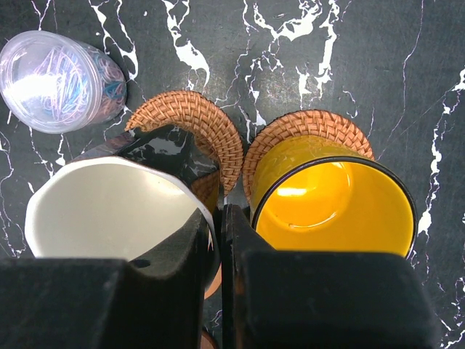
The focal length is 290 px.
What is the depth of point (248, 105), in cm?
22.3
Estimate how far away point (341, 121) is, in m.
0.219
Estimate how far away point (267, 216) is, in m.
0.227
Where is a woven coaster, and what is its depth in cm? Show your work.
Location: (186, 109)
Endpoints: (147, 101), (242, 163)
Span in the image = sqrt((242 - 147)**2 + (163 - 101)**2) = 113 px
Physical span ~ 8.8 cm
Distance from the camera = focal length * physical span / span in the image = 290 * 8.8 / 113 = 22.6 cm
